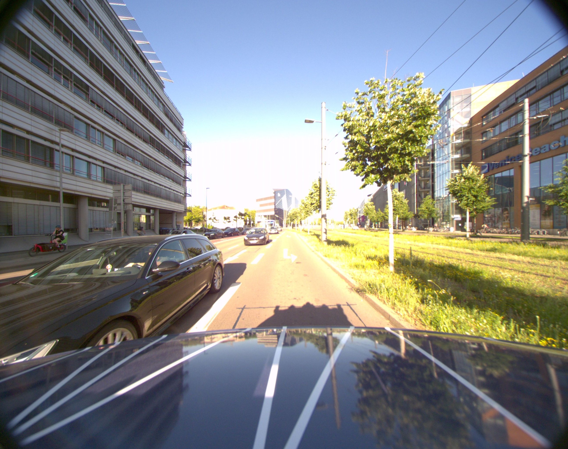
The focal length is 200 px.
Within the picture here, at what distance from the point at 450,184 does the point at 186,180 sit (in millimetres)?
43131

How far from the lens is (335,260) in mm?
8536

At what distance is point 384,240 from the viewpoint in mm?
21040

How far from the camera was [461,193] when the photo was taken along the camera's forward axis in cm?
1650

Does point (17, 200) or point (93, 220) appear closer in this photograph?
point (17, 200)

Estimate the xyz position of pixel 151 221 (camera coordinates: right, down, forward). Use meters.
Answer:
(-19.45, -0.68, 29.08)

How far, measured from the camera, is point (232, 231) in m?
34.8

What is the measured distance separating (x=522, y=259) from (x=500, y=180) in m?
42.2

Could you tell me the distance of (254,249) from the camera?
47.3ft

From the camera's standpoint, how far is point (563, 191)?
60.8ft

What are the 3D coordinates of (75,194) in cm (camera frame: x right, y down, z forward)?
(-1673, -260, 1593)

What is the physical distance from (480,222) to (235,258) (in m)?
49.2

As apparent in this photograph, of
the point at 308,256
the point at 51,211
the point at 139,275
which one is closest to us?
the point at 139,275

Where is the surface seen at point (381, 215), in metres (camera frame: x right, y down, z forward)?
(32.58, -3.79, 67.28)

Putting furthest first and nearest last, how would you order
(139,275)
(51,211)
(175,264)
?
(51,211) > (175,264) > (139,275)

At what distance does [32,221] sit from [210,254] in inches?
714

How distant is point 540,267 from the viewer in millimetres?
8181

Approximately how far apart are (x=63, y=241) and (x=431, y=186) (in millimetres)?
69148

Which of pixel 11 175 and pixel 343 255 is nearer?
pixel 343 255

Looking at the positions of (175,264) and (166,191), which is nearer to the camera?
(175,264)

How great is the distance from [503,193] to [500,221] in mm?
4773

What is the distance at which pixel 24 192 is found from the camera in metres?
13.6

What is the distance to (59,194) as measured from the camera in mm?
15335
